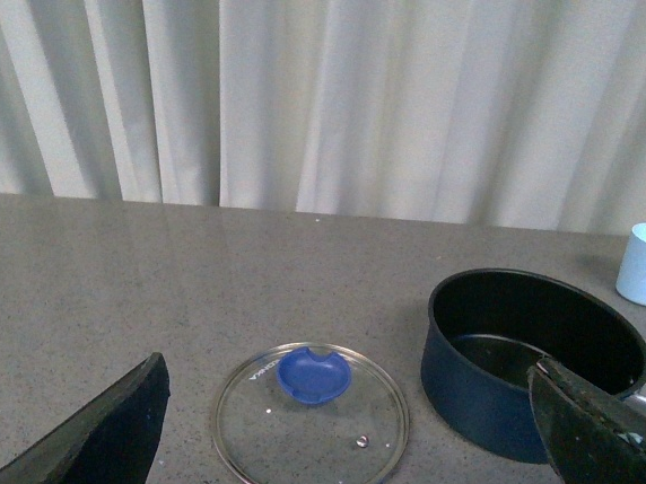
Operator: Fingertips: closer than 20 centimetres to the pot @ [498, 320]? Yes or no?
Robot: No
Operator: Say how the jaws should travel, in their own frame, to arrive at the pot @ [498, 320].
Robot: Right: 19.5 centimetres, down: 20.4 centimetres, forward: 30.5 centimetres
